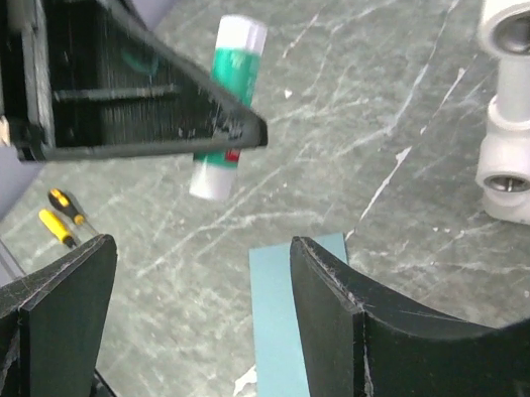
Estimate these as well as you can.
**Question:** Does the TCP fall short of the green-and-white glue stick after 0.052 metres along its heading? (Y/N)
**Answer:** Y

**Question:** Tell me whether the green-and-white glue stick sits left of the fingers. (Y/N)
**Answer:** N

